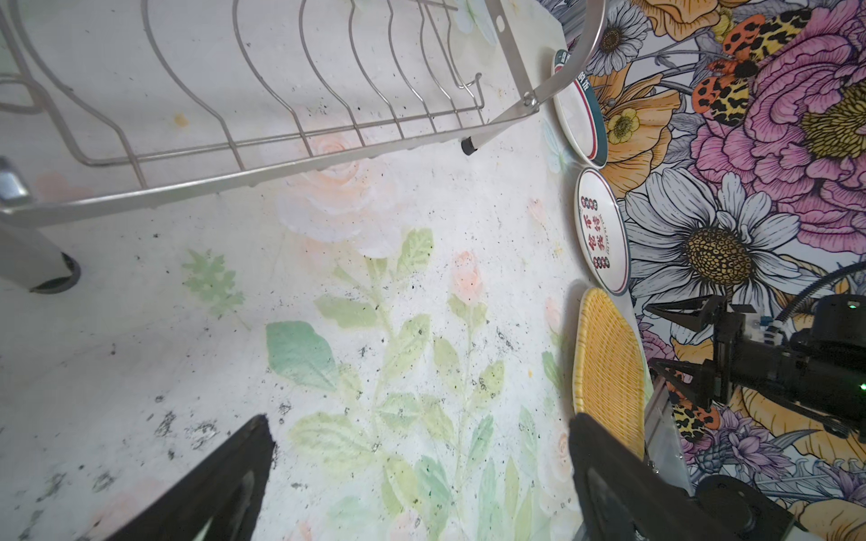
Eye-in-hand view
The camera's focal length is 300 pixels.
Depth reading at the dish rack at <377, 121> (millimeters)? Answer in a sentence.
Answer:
Relative to the camera, the dish rack at <377, 121> sits at a depth of 250 mm.
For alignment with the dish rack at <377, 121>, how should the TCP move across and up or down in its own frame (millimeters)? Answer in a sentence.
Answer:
Lining up the fingers on the dish rack at <377, 121> means moving them 38 mm left and 72 mm up.
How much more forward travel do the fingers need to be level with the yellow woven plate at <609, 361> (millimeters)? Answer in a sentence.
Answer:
For the fingertips to be even with the yellow woven plate at <609, 361>, the arm must advance 262 mm.
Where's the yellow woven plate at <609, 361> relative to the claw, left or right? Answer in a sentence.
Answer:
For alignment with the yellow woven plate at <609, 361>, the direction of travel is right.
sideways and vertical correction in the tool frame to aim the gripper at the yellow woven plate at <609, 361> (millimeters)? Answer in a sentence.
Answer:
The in-plane displacement from the gripper axis to the yellow woven plate at <609, 361> amounts to 263 mm right and 225 mm down.
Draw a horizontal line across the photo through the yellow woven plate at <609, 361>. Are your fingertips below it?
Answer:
Yes.
